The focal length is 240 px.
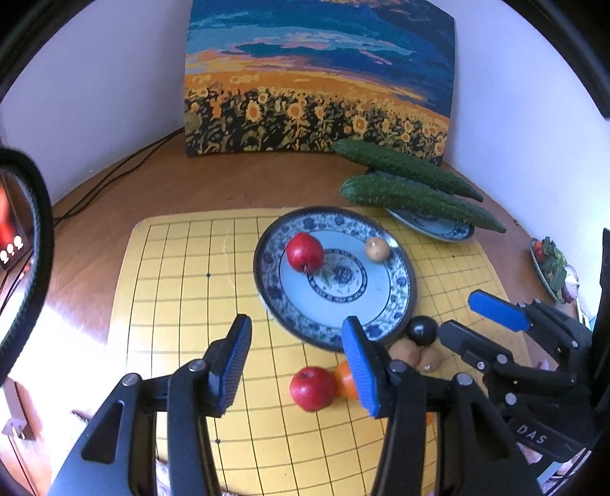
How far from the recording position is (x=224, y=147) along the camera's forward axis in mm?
311

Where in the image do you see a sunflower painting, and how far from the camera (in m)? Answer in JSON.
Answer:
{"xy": [316, 76], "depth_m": 0.272}

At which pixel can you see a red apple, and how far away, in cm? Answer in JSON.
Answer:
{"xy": [305, 252], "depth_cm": 18.2}

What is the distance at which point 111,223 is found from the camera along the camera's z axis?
0.216 metres

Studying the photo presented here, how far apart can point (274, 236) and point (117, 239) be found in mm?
178

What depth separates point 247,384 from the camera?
14.5cm

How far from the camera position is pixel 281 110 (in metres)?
0.297

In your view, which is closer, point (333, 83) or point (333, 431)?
point (333, 431)

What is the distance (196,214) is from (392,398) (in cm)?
23.9

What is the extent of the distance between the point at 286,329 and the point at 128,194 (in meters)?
0.274

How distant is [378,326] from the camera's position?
0.579 ft

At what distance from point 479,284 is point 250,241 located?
284mm

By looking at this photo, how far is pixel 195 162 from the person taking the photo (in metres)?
0.300

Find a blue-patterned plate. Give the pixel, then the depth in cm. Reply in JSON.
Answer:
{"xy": [396, 301], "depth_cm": 19.3}

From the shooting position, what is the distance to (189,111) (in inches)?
10.37

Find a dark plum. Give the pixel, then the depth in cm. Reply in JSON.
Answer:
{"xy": [421, 330], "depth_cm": 16.0}

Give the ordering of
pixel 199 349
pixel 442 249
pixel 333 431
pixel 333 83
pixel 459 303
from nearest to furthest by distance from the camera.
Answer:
pixel 333 431
pixel 199 349
pixel 459 303
pixel 442 249
pixel 333 83

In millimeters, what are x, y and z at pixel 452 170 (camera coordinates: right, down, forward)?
(377, -211, 436)

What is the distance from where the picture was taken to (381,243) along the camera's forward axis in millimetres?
205

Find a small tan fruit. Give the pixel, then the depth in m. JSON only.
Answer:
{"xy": [377, 249], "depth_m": 0.205}

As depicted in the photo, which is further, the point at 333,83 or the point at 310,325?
the point at 333,83

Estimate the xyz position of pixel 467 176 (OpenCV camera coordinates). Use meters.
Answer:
(0.424, -0.202, 0.429)
